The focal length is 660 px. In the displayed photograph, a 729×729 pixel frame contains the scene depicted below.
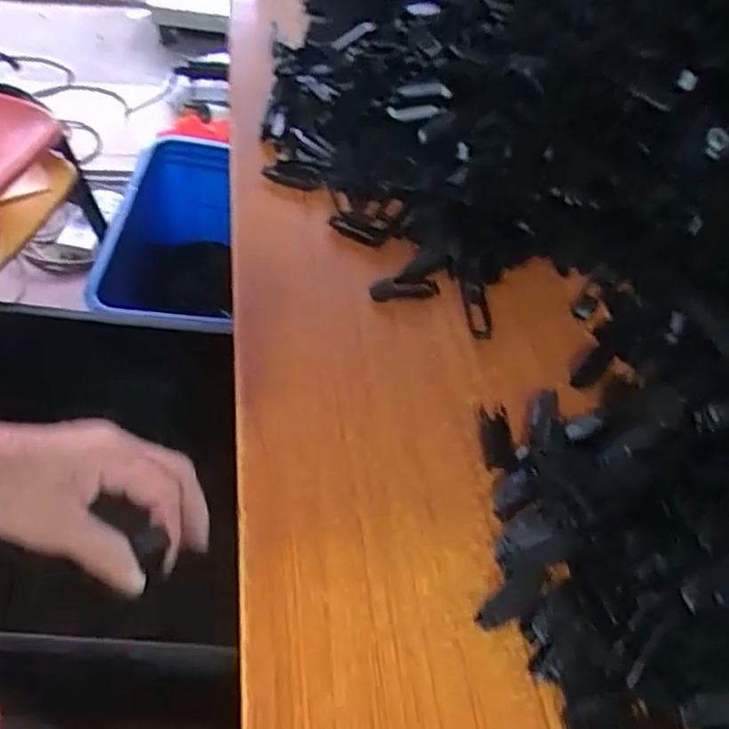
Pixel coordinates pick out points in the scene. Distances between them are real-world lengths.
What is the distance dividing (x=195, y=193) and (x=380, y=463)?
88.1 cm

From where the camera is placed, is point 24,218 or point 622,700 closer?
point 622,700

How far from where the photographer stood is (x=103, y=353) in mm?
876

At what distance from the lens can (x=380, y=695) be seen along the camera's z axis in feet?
1.14

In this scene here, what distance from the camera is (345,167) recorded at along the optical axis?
1.996 feet

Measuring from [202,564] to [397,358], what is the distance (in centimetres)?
28.8

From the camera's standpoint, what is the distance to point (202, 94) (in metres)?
1.54

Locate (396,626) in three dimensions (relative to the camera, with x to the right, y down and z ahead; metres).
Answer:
(0.018, 0.148, 0.372)

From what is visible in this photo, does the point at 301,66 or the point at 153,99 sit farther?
the point at 153,99

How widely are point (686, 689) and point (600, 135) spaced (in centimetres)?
47.1

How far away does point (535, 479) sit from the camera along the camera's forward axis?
1.396 feet

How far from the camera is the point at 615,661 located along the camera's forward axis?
0.35 m

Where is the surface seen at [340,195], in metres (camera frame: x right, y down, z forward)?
(-0.021, -0.151, 0.589)

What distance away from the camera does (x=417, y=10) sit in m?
0.76

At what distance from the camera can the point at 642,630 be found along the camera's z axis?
35.3 cm

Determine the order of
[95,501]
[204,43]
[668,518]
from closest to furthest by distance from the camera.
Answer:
[95,501] < [668,518] < [204,43]

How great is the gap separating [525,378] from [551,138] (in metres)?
0.25

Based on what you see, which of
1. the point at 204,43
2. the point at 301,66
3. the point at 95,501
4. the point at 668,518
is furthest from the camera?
the point at 204,43

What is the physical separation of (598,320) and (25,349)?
72.2 cm

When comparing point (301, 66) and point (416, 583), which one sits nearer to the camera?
point (416, 583)

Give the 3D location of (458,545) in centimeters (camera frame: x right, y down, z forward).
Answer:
(5.8, 11.1, 40.5)

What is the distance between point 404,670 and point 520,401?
0.20 metres

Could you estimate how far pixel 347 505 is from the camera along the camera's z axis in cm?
41.9
